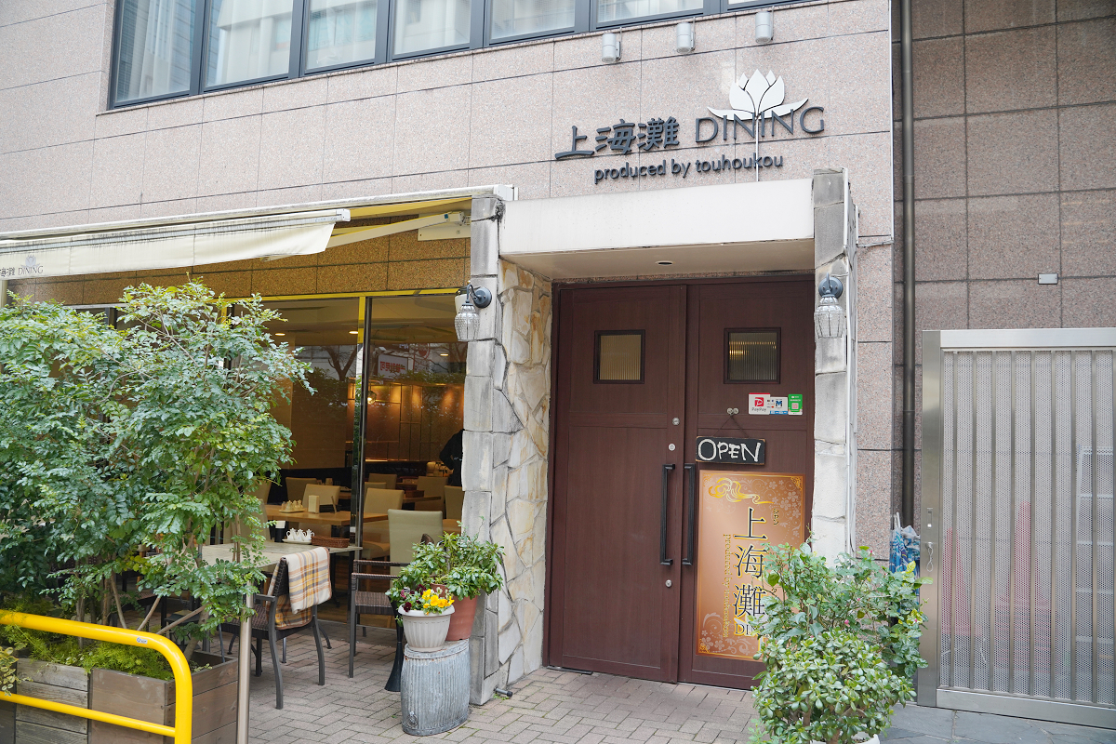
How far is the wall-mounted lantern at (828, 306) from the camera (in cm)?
408.8
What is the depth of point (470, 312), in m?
4.72
